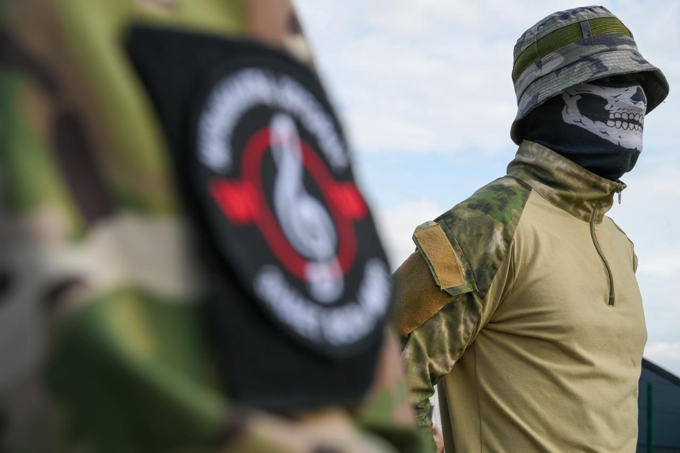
[request] Can you tell whether the skull print face mask at pixel (593,125) is broader than 0.1 meters?
(A) No (B) Yes
[reply] (B) Yes
[request] The camouflage bucket hat at pixel (577,58) is how far from the skull print face mask at pixel (593,125)?
(A) 0.54 meters (B) 0.33 meters (C) 0.20 meters (D) 0.12 meters
[reply] (D) 0.12 meters
[request] Tell me the distance between the camera and the skull print face mask at pixel (593,125).
(A) 2.13 meters (B) 3.16 meters
[reply] (A) 2.13 meters
